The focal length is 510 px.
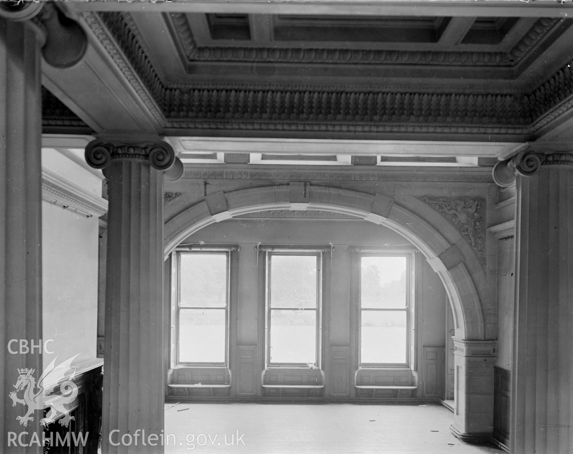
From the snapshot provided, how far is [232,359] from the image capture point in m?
8.86

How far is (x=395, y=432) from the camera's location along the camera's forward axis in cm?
705

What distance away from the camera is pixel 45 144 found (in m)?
3.35

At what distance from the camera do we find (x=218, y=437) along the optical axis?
22.4 ft

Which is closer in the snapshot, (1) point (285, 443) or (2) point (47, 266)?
(2) point (47, 266)

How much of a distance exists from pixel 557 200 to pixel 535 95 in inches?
23.9

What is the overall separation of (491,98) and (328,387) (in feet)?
22.5

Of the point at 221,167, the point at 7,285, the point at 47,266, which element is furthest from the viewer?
the point at 221,167

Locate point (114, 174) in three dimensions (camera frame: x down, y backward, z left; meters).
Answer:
(-0.30, -2.97, 0.99)

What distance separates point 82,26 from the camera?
167 centimetres

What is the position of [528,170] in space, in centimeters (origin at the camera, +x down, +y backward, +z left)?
(-32, -296, -139)

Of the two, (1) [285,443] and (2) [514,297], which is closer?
(2) [514,297]

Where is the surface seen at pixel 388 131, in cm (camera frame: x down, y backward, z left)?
(-56, -302, -60)

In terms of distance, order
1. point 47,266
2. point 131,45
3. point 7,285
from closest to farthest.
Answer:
point 7,285, point 131,45, point 47,266

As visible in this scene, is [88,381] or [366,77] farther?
[88,381]

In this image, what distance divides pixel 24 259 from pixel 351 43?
2.07 m

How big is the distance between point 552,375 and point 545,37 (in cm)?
179

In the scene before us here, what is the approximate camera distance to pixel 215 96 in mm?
2965

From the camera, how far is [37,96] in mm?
1325

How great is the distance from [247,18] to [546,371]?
249 cm

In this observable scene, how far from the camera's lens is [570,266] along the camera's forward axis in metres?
2.87

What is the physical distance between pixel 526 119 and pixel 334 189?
3606mm

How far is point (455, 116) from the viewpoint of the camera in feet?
9.90
